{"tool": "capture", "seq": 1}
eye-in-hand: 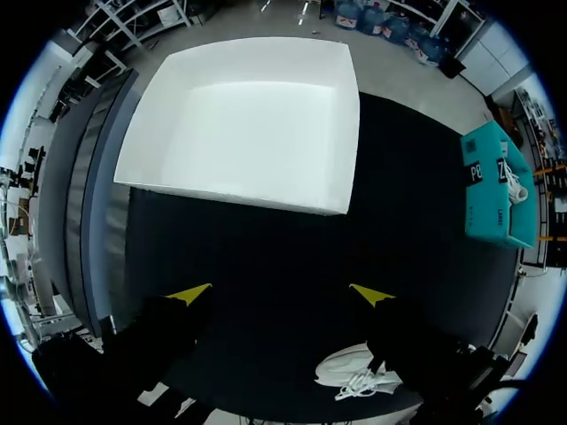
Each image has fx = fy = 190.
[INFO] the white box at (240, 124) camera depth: 35.8 centimeters
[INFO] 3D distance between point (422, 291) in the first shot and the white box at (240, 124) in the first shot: 56.0 centimeters
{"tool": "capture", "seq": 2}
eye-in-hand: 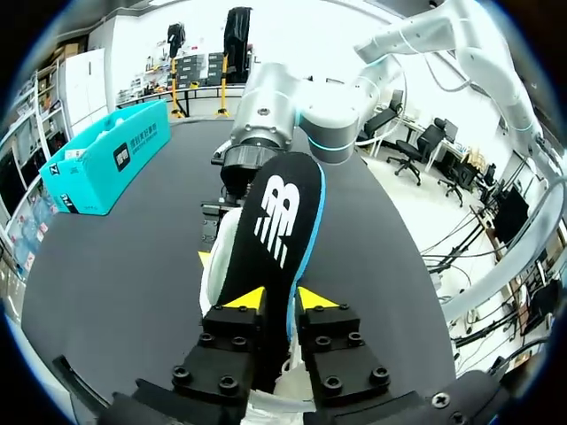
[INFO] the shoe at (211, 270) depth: 17.0 centimeters
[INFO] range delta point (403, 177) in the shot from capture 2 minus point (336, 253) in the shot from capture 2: 204.6 centimeters
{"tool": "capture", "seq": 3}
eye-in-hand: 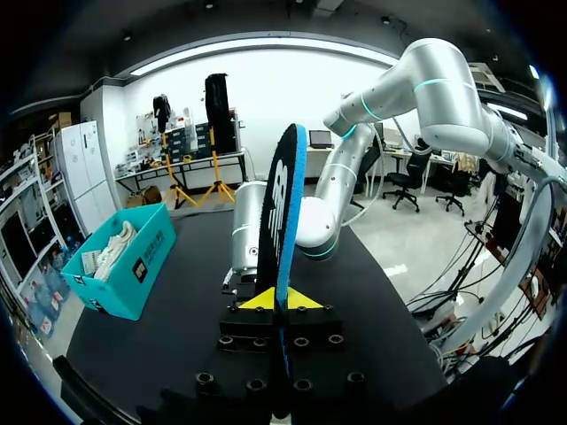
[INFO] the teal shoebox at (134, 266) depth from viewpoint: 37.1 centimeters
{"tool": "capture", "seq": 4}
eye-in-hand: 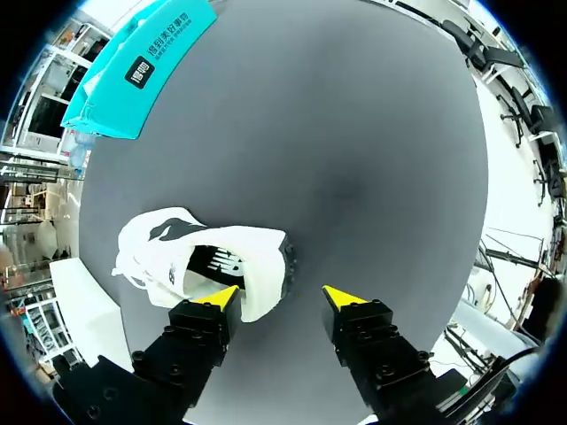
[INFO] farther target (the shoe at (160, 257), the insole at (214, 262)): the insole
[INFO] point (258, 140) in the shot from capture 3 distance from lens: 277.8 centimeters
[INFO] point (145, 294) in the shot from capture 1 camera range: 36.4 centimeters
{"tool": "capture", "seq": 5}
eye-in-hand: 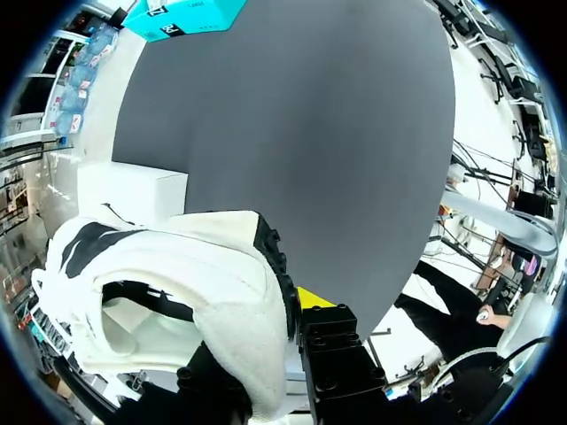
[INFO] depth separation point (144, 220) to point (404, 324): 129.2 centimeters
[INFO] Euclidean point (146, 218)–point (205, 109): 26.7 centimeters
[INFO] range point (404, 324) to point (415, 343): 33.7 centimeters
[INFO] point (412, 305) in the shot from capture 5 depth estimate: 102.1 centimeters
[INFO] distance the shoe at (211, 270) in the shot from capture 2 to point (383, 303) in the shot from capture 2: 25.5 centimeters
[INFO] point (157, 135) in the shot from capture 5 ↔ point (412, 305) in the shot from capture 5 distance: 167.7 centimeters
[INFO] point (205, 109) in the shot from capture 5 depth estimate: 34.8 centimeters
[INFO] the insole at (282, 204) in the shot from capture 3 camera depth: 10.5 centimeters
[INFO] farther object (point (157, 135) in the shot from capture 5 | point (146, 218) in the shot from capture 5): point (157, 135) in the shot from capture 5
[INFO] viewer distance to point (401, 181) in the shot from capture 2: 226.6 centimeters
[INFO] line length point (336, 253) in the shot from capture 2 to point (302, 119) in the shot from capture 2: 23.4 centimeters
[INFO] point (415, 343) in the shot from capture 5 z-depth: 138.3 centimeters
